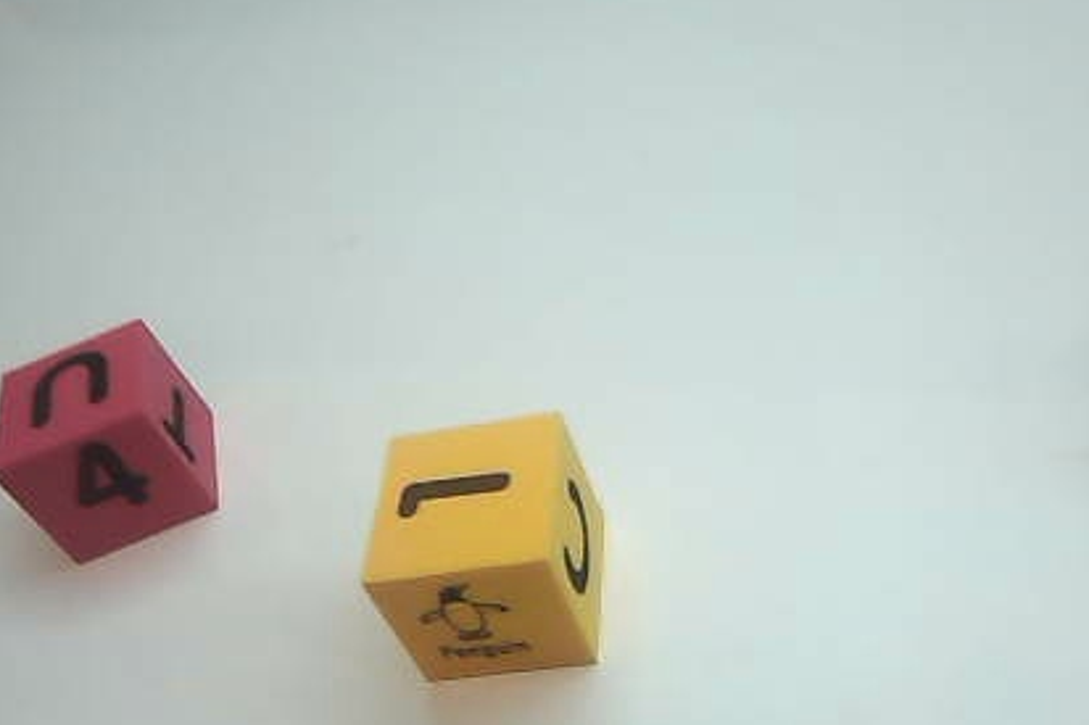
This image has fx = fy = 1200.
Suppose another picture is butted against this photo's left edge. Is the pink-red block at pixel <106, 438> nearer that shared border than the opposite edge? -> yes
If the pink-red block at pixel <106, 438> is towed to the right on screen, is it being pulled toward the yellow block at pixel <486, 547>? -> yes
